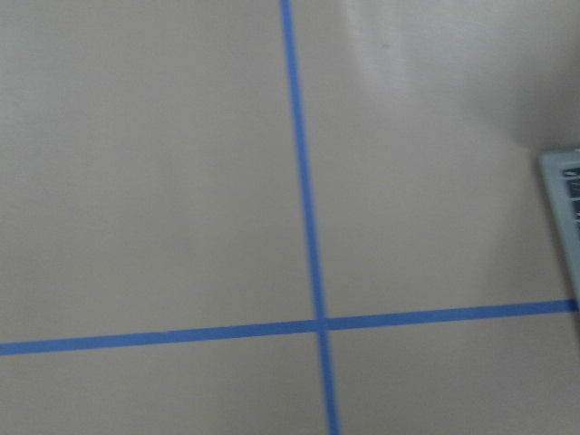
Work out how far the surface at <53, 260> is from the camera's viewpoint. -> Around 359 mm.
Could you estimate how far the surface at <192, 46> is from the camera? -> Around 392 mm.
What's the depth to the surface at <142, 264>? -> Around 357 mm.
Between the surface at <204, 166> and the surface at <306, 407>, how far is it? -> Around 219 mm.
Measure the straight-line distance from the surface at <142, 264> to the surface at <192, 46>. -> Around 205 mm.
